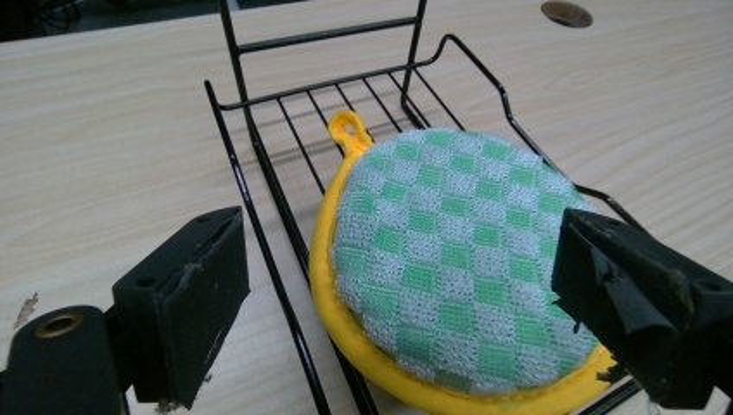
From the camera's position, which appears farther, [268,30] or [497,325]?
[268,30]

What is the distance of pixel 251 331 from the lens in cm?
17.0

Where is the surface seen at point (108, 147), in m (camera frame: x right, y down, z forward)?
(-0.154, -0.036, 0.222)

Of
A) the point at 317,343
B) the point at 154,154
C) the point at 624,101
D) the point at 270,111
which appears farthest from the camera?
the point at 624,101

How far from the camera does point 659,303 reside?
65mm

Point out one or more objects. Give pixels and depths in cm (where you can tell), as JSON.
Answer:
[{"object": "black wire basket", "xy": [260, 185]}, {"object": "round pot holder", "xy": [448, 260], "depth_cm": 12.7}]

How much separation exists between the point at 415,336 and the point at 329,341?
69 mm

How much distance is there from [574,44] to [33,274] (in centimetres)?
41.0

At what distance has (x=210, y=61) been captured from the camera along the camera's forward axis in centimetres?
27.5

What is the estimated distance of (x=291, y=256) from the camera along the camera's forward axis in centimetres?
19.2

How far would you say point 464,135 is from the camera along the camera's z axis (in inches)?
6.35

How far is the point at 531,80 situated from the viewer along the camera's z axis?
0.291 m

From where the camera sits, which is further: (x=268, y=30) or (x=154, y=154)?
(x=268, y=30)

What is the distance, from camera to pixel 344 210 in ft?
0.445

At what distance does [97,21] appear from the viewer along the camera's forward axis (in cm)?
134.6

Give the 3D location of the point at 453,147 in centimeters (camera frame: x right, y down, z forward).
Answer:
(3.6, -2.5, 15.7)

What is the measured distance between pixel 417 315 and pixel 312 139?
0.504 ft

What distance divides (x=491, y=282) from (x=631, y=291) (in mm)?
56
